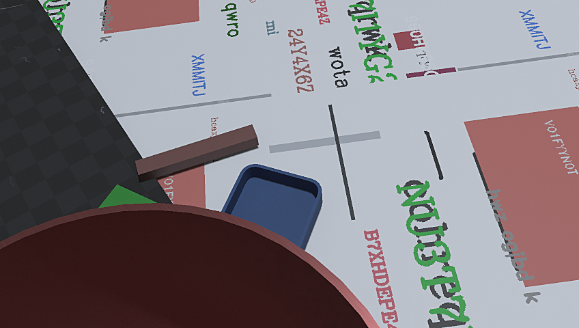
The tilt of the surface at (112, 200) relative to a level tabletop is 0°.
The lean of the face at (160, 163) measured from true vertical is 89°.
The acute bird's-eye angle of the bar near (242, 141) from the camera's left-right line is 19°.
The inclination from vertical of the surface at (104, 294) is 7°.
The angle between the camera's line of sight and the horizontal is 55°.
